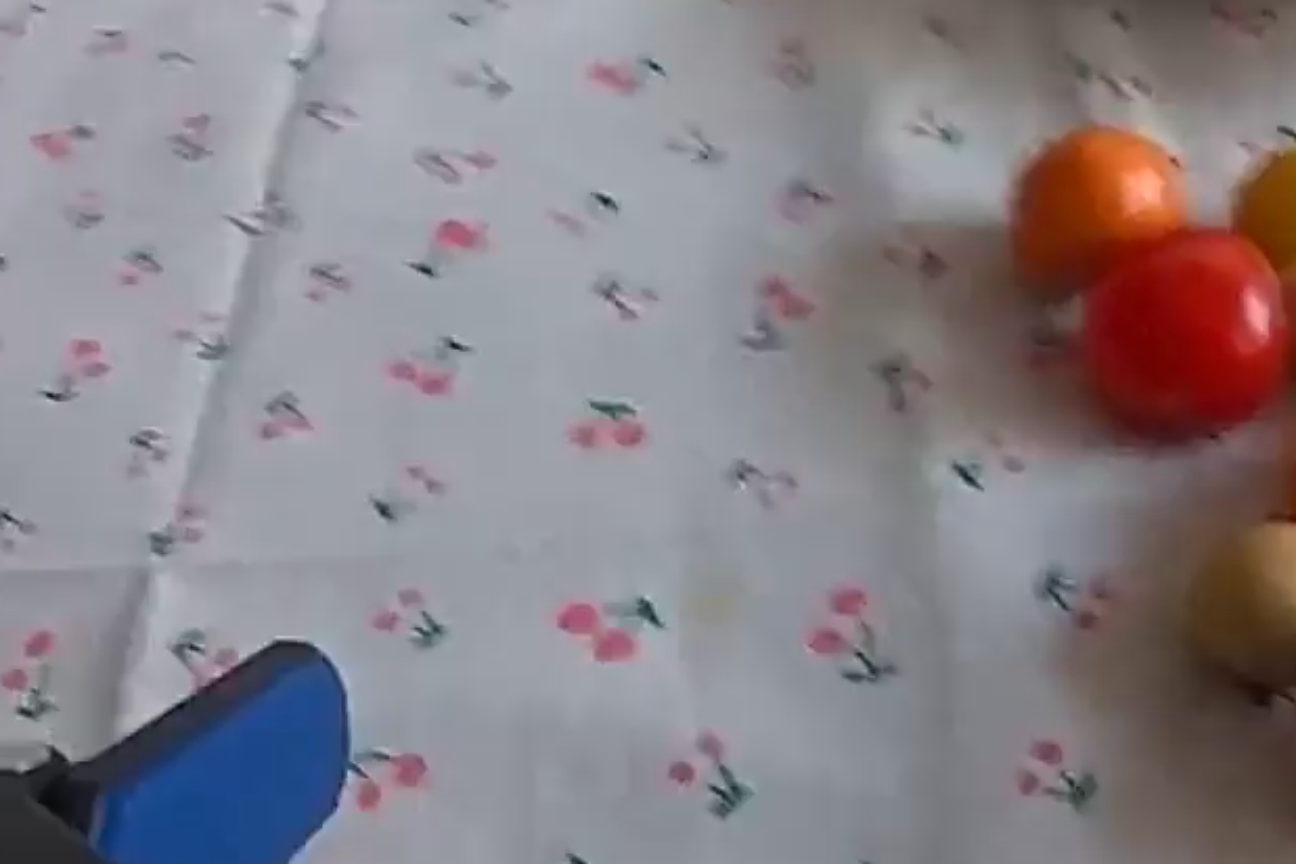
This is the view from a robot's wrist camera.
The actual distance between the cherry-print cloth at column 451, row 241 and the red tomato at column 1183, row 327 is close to 164mm.
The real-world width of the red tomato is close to 37mm.
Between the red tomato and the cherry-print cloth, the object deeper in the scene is the cherry-print cloth.
